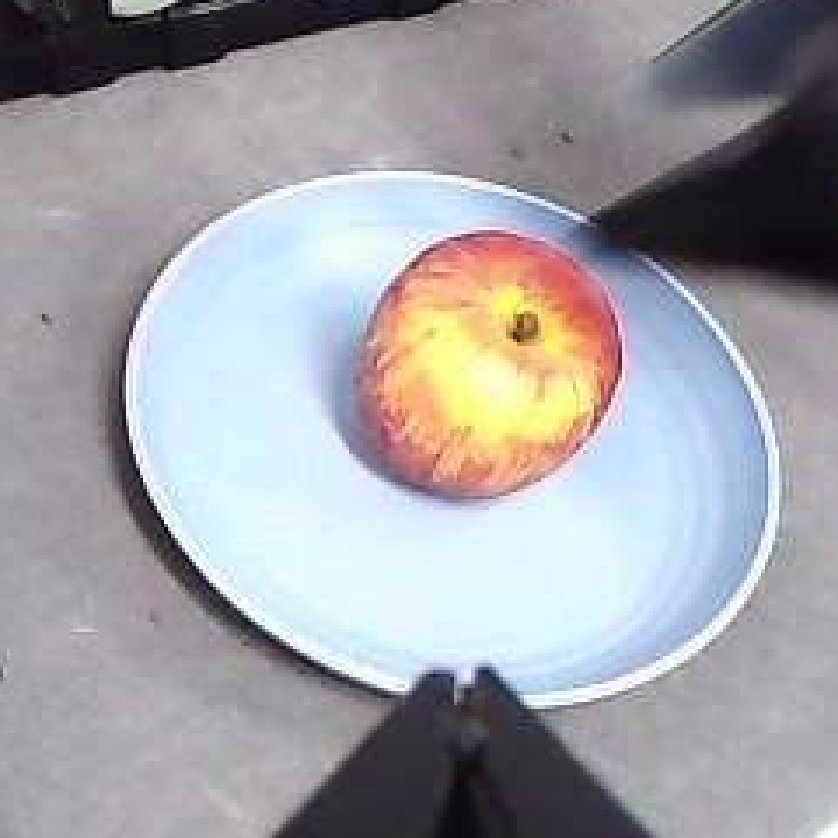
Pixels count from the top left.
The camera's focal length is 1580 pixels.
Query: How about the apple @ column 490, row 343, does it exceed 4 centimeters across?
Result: Yes.
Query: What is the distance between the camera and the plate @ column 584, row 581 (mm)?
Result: 461 millimeters.
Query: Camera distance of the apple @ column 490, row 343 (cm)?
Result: 44.4 centimeters.
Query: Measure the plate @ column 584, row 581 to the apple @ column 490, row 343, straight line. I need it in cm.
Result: 7.6 centimeters.
